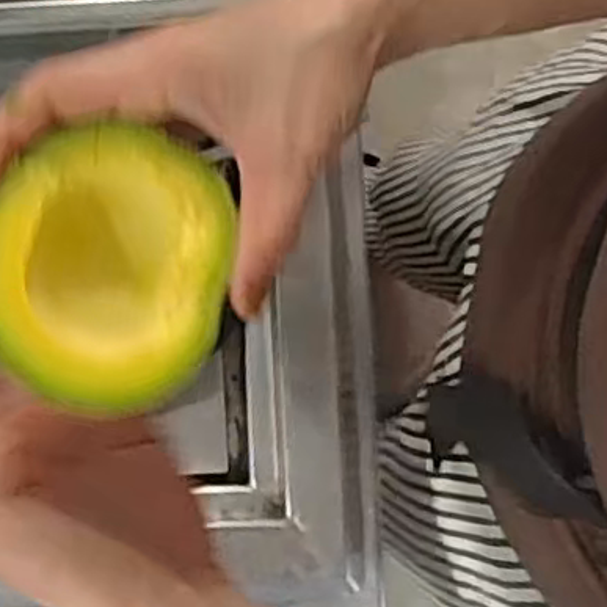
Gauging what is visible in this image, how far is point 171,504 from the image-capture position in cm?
34.3

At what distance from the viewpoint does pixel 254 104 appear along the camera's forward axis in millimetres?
288

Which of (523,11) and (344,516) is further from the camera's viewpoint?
(344,516)

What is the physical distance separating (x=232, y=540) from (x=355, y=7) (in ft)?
0.92

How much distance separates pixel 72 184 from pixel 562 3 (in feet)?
0.61

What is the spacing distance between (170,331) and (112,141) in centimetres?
6.3

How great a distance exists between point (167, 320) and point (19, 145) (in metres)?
0.07

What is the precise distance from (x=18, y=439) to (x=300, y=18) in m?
0.18

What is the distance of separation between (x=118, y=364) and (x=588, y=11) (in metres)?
0.21

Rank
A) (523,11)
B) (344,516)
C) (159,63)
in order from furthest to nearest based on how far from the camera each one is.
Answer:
1. (344,516)
2. (523,11)
3. (159,63)

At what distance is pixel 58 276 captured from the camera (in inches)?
11.87

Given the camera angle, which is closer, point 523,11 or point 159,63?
point 159,63

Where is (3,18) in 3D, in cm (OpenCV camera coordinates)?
(-13.8, -13.2, 41.4)

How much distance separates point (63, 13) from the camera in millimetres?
416

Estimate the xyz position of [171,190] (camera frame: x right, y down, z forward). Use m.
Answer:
(-0.042, -0.036, 0.297)

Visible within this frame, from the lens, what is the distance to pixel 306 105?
0.29 meters

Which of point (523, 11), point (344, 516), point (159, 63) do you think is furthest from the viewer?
point (344, 516)

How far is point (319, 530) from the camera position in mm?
477

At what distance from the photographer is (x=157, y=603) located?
12.41 inches

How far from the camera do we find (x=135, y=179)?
0.975 feet

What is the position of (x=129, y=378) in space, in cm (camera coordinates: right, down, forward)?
(-5.3, 2.3, 28.7)

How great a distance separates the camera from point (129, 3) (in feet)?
1.37
